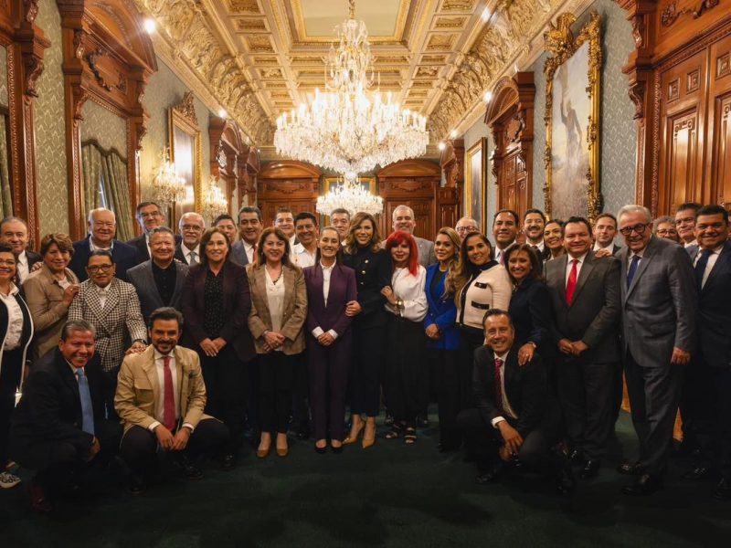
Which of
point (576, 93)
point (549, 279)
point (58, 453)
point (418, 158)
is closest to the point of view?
point (58, 453)

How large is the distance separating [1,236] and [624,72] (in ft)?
16.7

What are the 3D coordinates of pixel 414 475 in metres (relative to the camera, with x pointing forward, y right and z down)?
(3.29, 0.30, 1.25)

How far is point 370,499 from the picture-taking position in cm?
298

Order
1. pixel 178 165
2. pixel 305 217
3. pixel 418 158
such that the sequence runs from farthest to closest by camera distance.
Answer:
pixel 418 158, pixel 178 165, pixel 305 217

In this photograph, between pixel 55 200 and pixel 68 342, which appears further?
pixel 55 200

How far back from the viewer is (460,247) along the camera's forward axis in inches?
146

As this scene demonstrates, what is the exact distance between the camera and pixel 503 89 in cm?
814

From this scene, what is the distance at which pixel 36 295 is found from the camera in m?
3.27

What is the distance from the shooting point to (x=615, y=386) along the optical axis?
3469 mm

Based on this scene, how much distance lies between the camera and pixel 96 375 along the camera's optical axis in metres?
3.12

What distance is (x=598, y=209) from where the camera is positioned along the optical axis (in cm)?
545

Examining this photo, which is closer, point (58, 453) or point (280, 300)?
point (58, 453)

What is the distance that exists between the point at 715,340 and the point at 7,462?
4.20 meters

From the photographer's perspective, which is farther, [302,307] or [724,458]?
[302,307]

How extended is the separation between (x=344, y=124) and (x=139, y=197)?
297 cm

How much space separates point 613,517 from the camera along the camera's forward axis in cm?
273

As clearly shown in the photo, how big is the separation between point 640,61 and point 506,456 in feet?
11.7

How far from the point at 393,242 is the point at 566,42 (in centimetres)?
378

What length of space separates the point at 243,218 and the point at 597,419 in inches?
122

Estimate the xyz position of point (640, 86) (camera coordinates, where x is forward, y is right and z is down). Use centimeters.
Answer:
(459, 238, -163)

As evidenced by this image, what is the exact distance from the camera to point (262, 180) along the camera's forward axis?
1524cm

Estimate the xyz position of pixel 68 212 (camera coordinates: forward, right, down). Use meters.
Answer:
(4.95, -2.78, -0.58)
